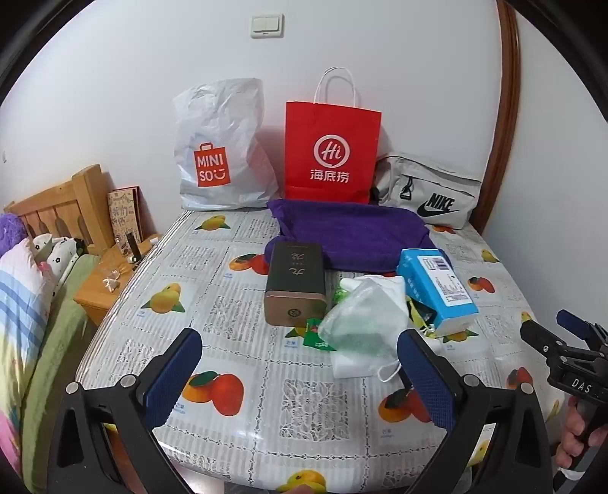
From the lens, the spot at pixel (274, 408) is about 230 mm away.
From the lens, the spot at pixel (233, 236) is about 488 mm away.
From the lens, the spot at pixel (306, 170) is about 556 mm away.
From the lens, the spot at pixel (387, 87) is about 493 mm away.
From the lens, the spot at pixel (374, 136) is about 484 mm away.
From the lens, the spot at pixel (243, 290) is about 373 mm away.
